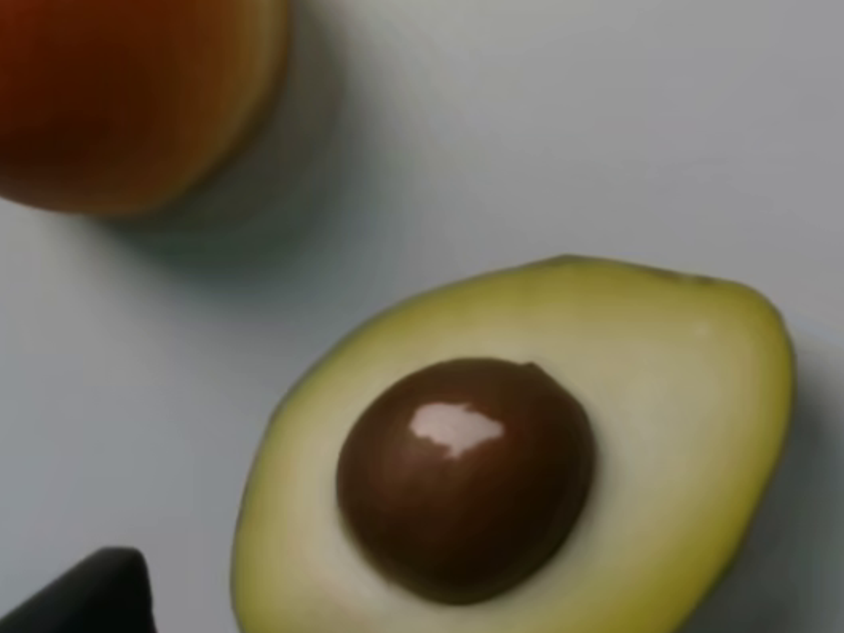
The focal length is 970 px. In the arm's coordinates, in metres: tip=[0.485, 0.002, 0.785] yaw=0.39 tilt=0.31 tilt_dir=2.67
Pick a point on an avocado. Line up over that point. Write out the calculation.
Avocado: at (525, 472)
Going straight down, the gripper lands at: (533, 522)
Error right in the picture ≈ -0.001 m
Error up in the picture ≈ 0.007 m
Picture right, in the arm's axes = (cos(yaw), sin(yaw)) = (cos(0.39), sin(0.39)) = (0.925, 0.380)
Picture up, in the arm's axes = (-sin(yaw), cos(yaw)) = (-0.380, 0.925)
Move = error right * picture right + error up * picture up = -0.001 * (0.925, 0.380) + 0.007 * (-0.380, 0.925) = (-0.004, 0.006) m
Goal = tip + move = (0.485, 0.002) + (-0.004, 0.006) = (0.481, 0.008) m
Distance to move = sqrt((-0.004)^2 + 0.006^2) = 0.007 m
Lined up before the move (within 0.02 m)? 0.007 < 0.02, so yes
